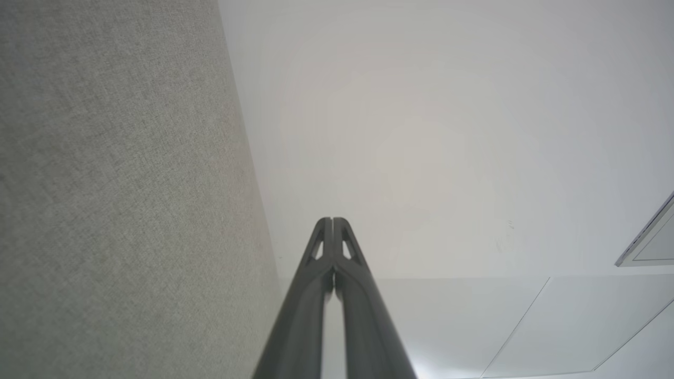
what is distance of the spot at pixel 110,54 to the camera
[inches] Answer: 6.0 inches.
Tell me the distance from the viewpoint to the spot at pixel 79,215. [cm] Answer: 13.4 centimeters.
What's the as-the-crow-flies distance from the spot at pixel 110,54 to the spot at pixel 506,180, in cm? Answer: 64.3 centimeters.
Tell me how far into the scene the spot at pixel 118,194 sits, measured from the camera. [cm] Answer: 15.9 centimeters.
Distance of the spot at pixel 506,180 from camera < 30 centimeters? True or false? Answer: False.
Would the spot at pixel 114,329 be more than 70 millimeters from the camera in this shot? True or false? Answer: True.
